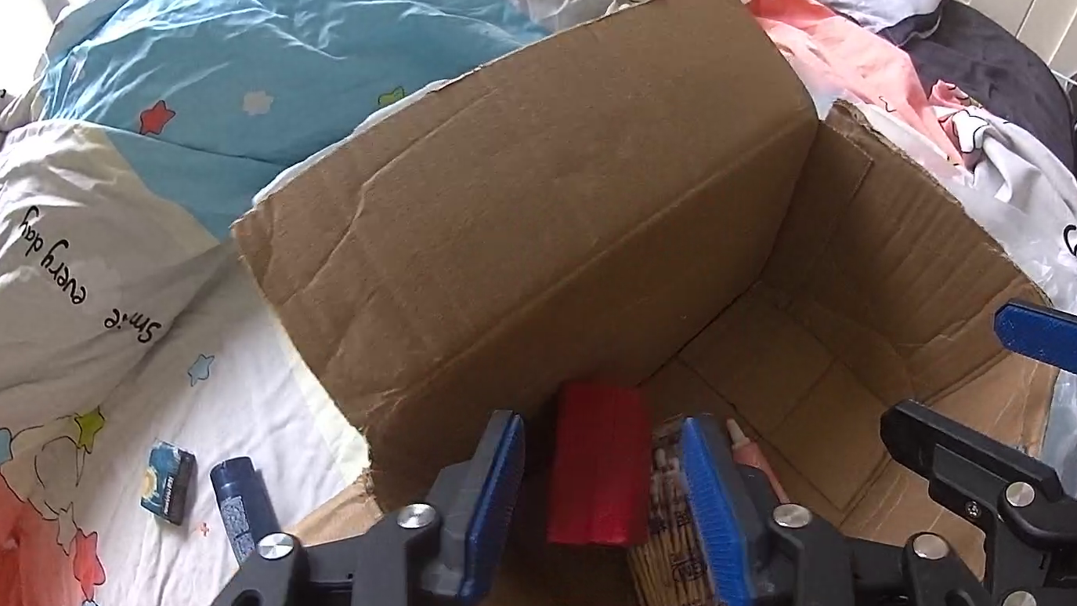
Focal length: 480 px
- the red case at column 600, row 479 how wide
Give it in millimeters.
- ~40 millimeters.
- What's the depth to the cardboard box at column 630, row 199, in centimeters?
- ~16.4 centimeters.
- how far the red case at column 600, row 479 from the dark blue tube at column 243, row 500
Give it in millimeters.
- ~258 millimeters.
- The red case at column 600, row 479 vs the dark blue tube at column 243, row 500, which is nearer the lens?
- The red case.
